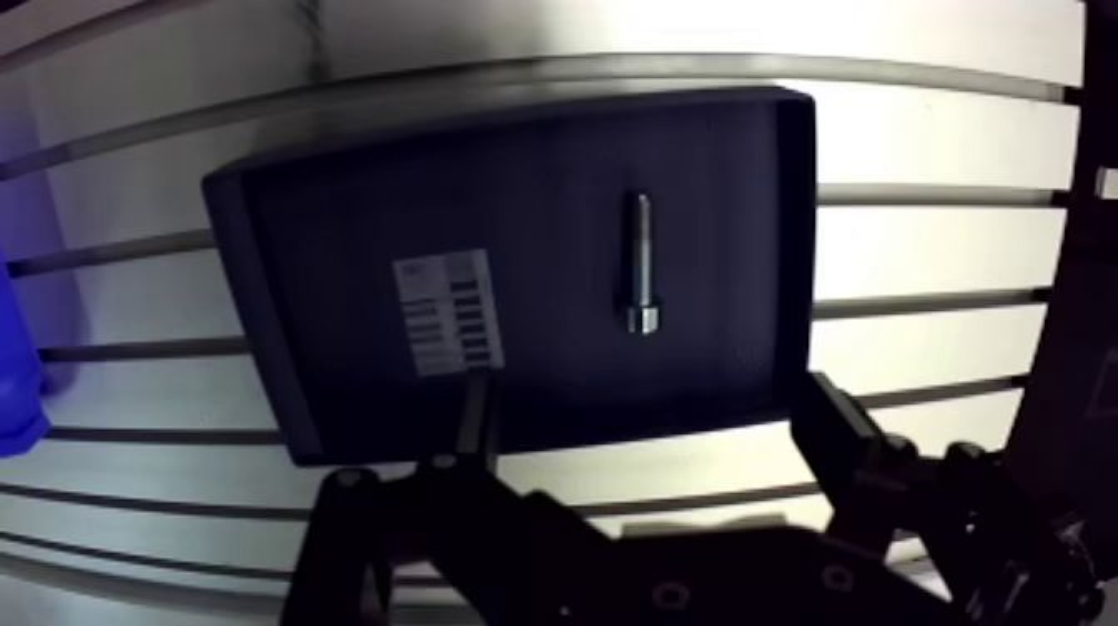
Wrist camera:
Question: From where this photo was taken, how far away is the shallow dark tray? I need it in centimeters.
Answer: 21.6

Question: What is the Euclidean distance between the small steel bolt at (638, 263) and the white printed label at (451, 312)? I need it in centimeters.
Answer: 7.3

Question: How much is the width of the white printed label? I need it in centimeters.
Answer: 3.6

